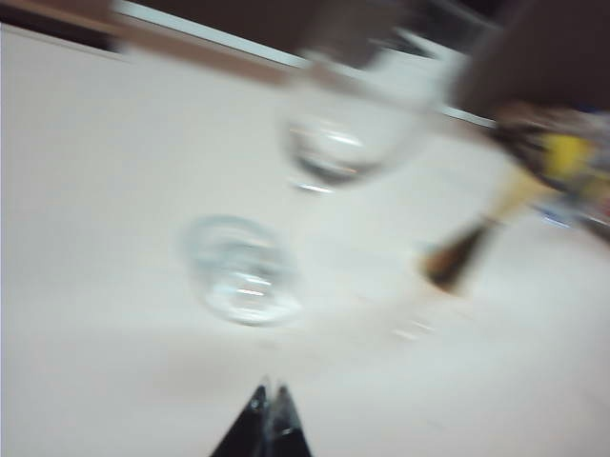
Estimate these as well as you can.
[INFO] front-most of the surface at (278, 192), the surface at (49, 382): the surface at (49, 382)
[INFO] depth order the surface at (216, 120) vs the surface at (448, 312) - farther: the surface at (216, 120)
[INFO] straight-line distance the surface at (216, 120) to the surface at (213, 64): 15.3 cm
